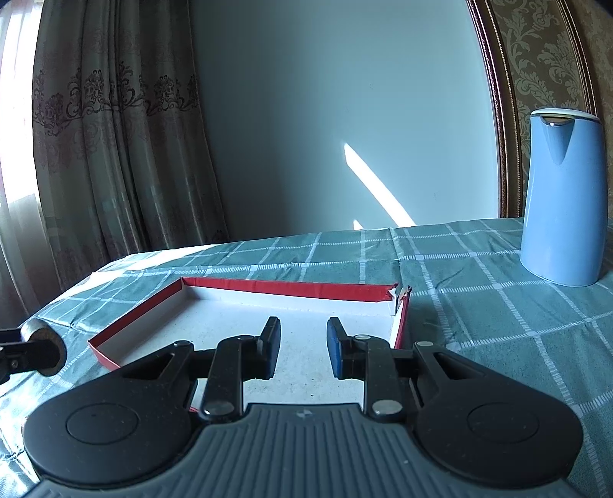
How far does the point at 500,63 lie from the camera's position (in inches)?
22.24

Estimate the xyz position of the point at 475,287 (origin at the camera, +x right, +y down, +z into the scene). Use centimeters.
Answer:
(21.6, 4.1, 31.4)

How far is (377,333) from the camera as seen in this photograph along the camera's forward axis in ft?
0.89

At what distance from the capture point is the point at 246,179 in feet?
4.14

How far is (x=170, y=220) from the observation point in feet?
3.65

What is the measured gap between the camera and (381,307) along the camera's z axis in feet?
0.97

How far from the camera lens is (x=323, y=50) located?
2.945ft

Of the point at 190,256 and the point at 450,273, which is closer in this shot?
the point at 450,273

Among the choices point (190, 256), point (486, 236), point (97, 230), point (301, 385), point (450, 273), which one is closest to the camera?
point (301, 385)

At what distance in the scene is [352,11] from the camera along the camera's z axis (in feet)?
2.56

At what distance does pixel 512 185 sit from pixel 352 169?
1.925ft

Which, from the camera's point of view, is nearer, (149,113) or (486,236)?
(486,236)

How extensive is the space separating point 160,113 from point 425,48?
110.8cm

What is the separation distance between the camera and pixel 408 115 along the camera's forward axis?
865mm

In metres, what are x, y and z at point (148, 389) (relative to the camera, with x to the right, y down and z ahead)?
(-0.038, 0.033, 0.057)

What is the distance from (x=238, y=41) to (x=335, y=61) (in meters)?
0.49

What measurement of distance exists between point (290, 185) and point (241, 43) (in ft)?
2.35

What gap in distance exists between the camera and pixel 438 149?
33.90 inches

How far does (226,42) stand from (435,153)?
3.442 ft

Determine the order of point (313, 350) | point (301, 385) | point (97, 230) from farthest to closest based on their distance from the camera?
point (97, 230) > point (313, 350) > point (301, 385)

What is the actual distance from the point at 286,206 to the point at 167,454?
3.999ft

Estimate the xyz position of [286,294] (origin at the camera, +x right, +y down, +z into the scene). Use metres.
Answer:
(-0.020, 0.047, 0.340)

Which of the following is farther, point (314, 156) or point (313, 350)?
point (314, 156)
